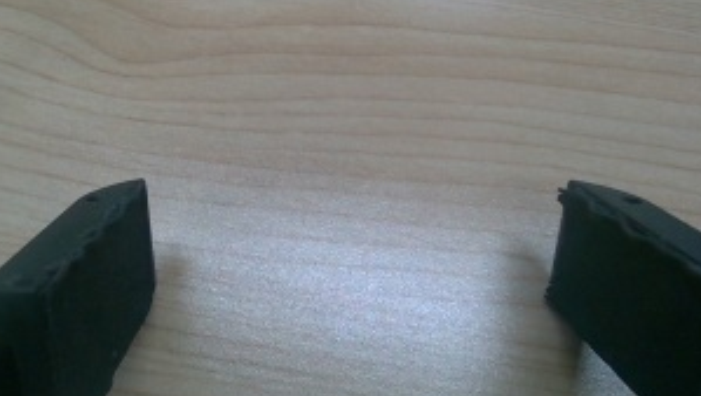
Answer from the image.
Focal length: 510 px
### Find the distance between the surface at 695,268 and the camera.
6.5 centimeters

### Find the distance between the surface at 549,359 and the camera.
10.2 centimeters

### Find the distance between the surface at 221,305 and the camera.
10.1 centimeters

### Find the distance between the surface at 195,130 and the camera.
11.9 centimeters

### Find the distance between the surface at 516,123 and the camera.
12.6 centimeters

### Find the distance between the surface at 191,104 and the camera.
12.2 centimeters

